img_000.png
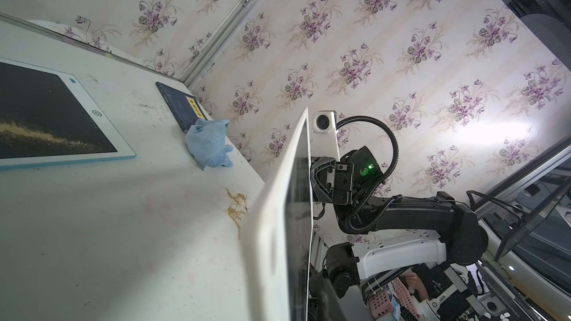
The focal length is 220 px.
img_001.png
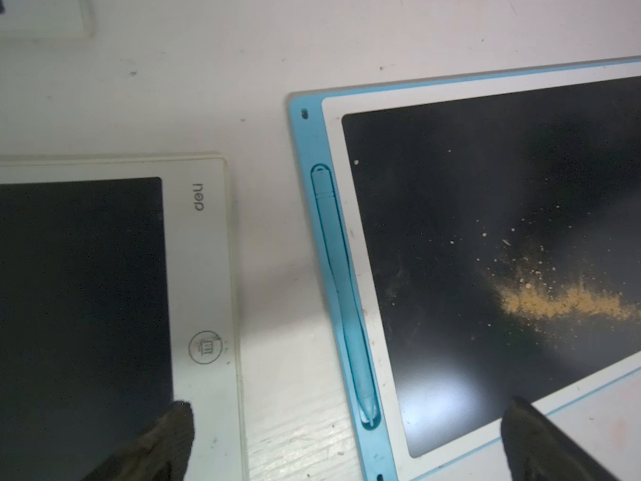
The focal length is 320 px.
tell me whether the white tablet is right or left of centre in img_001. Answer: right
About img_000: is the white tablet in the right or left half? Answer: left
